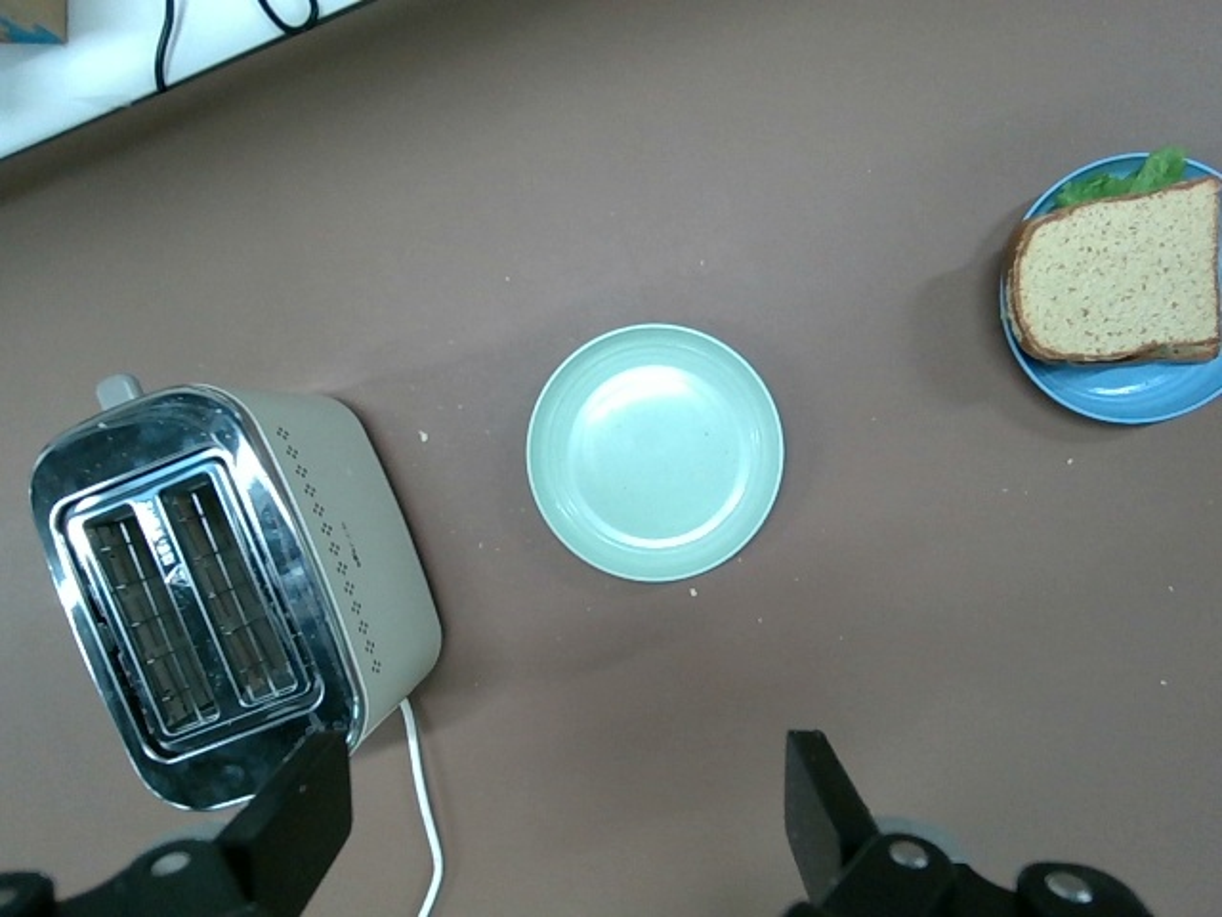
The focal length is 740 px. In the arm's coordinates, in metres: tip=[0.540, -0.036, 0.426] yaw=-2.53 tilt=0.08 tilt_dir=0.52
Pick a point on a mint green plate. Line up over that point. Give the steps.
Mint green plate: at (655, 444)
Going straight down, the gripper lands at: (647, 500)
Error right in the picture ≈ 0.008 m
Error up in the picture ≈ 0.044 m
Picture right, in the arm's axes = (cos(yaw), sin(yaw)) = (cos(-2.53), sin(-2.53)) = (-0.819, -0.574)
Picture up, in the arm's axes = (-sin(yaw), cos(yaw)) = (0.574, -0.819)
Move = error right · picture right + error up · picture up = 0.008 · (-0.819, -0.574) + 0.044 · (0.574, -0.819) = (0.019, -0.041) m
New position = tip + move = (0.540, -0.036) + (0.019, -0.041) = (0.559, -0.077) m
Length of the move = √(0.019² + (-0.041)²) = 0.045 m
Lined up to begin with (within 0.02 m)? 0.045 ≥ 0.02, so no
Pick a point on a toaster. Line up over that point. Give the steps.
Toaster: at (239, 581)
Going straight down, the gripper lands at: (647, 500)
Error right in the picture ≈ -0.238 m
Error up in the picture ≈ -0.026 m
Picture right, in the arm's axes = (cos(yaw), sin(yaw)) = (cos(-2.53), sin(-2.53)) = (-0.819, -0.574)
Picture up, in the arm's axes = (-sin(yaw), cos(yaw)) = (0.574, -0.819)
Move = error right · picture right + error up · picture up = -0.238 · (-0.819, -0.574) + (-0.026) · (0.574, -0.819) = (0.180, 0.158) m
New position = tip + move = (0.540, -0.036) + (0.180, 0.158) = (0.720, 0.122) m
Length of the move = √(0.180² + 0.158²) = 0.240 m
Lined up to begin with (within 0.02 m)? 0.240 ≥ 0.02, so no
